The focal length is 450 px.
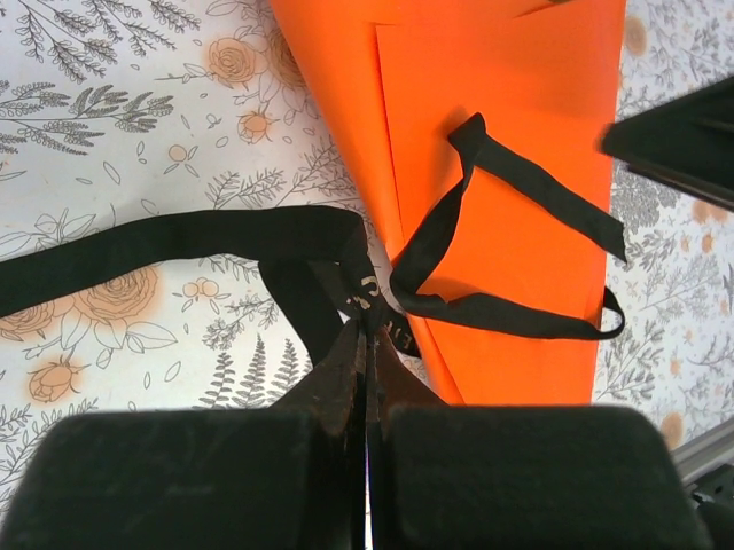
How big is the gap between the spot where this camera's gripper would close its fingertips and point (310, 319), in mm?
132

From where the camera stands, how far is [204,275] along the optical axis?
255mm

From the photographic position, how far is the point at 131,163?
23.8 cm

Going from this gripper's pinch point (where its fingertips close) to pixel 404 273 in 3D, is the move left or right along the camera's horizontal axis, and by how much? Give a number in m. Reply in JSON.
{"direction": "right", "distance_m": 0.023}

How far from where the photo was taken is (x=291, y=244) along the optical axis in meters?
0.273

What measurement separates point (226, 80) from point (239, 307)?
0.436ft

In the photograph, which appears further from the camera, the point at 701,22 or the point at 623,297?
the point at 701,22

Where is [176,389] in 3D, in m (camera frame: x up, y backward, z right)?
(-0.063, -0.249, -0.104)

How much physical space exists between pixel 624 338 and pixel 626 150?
29.7 cm

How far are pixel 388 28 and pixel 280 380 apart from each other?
206 mm

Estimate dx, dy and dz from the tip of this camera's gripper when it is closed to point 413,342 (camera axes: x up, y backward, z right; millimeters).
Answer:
(-26, -157, 33)

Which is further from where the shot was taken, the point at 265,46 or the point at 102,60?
the point at 265,46

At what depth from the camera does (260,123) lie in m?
0.270

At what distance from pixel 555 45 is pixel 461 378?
0.253 metres

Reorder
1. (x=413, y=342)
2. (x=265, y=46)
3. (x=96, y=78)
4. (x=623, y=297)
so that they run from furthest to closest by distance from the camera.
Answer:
1. (x=623, y=297)
2. (x=413, y=342)
3. (x=265, y=46)
4. (x=96, y=78)

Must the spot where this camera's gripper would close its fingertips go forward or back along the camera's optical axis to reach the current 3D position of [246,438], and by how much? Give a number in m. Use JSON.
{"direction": "back", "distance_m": 0.117}

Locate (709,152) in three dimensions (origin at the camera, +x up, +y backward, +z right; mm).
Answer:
(48, -174, 136)

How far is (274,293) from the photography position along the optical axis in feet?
0.897

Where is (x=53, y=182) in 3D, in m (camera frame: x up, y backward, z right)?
(0.047, -0.222, -0.155)

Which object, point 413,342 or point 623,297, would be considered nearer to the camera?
point 413,342

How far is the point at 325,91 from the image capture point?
23.8 centimetres

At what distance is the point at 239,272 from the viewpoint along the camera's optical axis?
0.264m

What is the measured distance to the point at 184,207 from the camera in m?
0.251

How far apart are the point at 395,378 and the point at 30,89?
0.783 feet

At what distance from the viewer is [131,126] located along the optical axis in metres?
0.238

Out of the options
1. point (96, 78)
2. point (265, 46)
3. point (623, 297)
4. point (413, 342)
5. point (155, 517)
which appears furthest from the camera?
point (623, 297)
